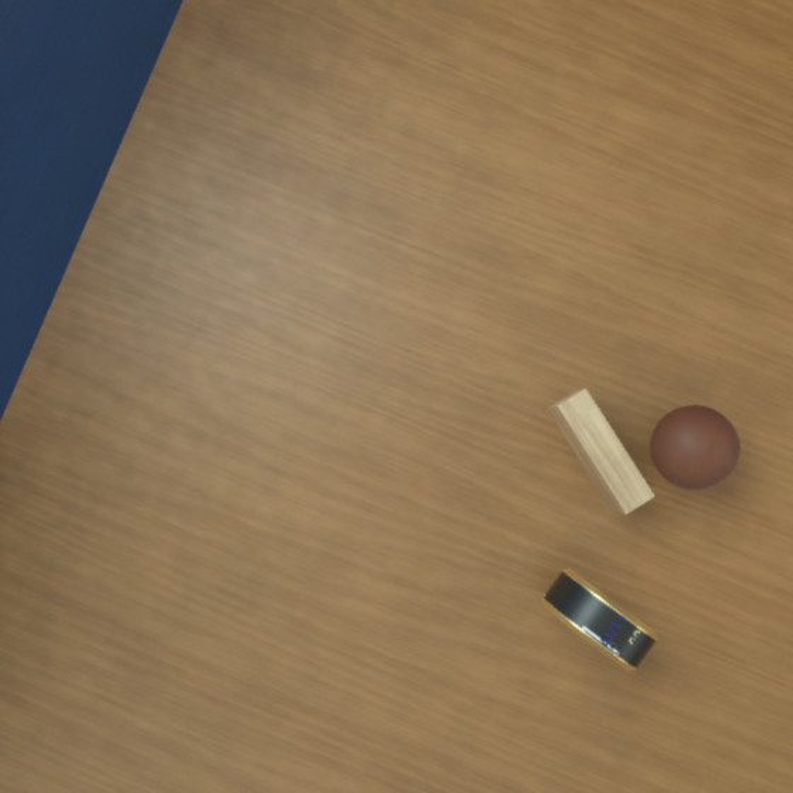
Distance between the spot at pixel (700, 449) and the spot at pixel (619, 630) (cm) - 15 cm
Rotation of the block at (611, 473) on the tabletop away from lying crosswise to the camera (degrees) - 58 deg
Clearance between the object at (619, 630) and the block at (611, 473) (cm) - 6 cm
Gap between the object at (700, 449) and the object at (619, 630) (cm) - 10 cm
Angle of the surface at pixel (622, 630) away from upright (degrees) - 81 deg
